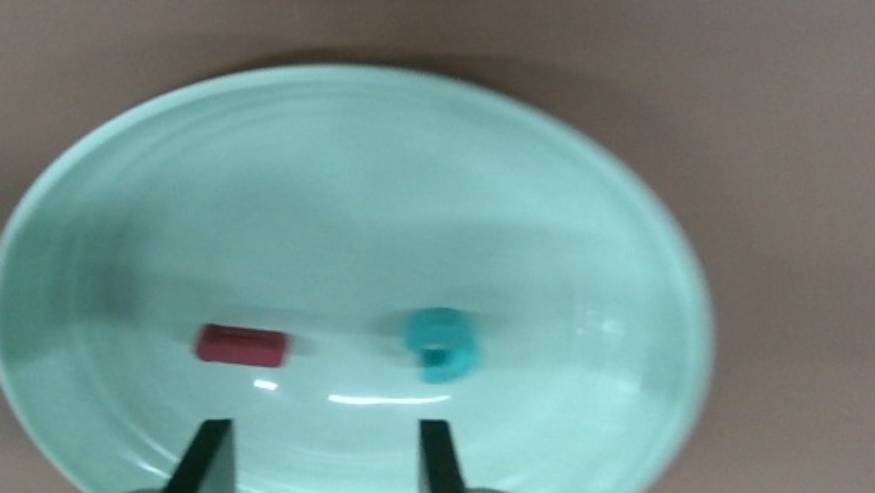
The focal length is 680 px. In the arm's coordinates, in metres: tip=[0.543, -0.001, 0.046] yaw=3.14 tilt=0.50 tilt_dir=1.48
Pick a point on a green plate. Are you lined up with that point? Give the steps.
Green plate: at (323, 201)
Spot straight below the gripper: (339, 318)
Error right in the image ≈ -0.002 m
Error up in the image ≈ 0.041 m
Image right, in the arm's axes = (cos(yaw), sin(yaw)) = (cos(3.14), sin(3.14)) = (-1.000, 0.002)
Image up, in the arm's axes = (-sin(yaw), cos(yaw)) = (-0.002, -1.000)
Move = error right * image right + error up * image up = -0.002 * (-1.000, 0.002) + 0.041 * (-0.002, -1.000) = (0.002, -0.041) m
Target = tip + move = (0.543, -0.001) + (0.002, -0.041) = (0.545, -0.042) m
Length of the move = sqrt(0.002^2 + (-0.041)^2) = 0.041 m
Lined up (within 0.02 m)? 0.041 >= 0.02, so no
